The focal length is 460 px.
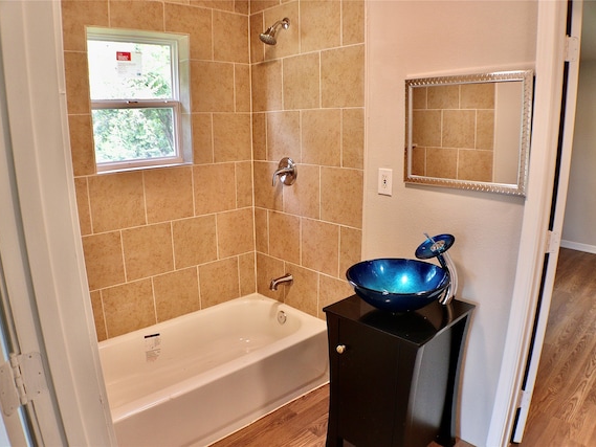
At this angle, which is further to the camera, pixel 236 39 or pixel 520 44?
pixel 236 39

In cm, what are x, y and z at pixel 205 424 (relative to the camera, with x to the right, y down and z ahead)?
(-45, 98, 225)

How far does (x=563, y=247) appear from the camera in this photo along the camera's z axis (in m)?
5.51

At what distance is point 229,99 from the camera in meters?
2.92

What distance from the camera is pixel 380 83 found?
2248mm

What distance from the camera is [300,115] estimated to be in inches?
107

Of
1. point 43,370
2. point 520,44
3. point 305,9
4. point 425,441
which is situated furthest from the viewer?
point 305,9

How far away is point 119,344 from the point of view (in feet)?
8.69

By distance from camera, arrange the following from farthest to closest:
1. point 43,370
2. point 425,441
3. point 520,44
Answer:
point 425,441
point 520,44
point 43,370

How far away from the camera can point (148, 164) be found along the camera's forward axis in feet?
8.91

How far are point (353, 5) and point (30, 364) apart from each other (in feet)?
7.08

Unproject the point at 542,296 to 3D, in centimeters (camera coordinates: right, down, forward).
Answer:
(106, 32, 200)

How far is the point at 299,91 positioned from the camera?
2703mm

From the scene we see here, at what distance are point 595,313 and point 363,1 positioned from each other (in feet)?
10.2

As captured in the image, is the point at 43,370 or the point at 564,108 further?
the point at 564,108

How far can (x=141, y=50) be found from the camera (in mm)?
2624

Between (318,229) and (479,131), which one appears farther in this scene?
(318,229)

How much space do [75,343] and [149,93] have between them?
2.12m

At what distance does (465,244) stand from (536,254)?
312mm

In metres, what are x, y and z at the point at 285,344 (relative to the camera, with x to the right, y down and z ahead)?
(-0.07, 0.67, 2.55)

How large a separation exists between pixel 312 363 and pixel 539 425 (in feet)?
3.99

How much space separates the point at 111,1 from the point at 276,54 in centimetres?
94

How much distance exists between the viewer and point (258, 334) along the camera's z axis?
316cm
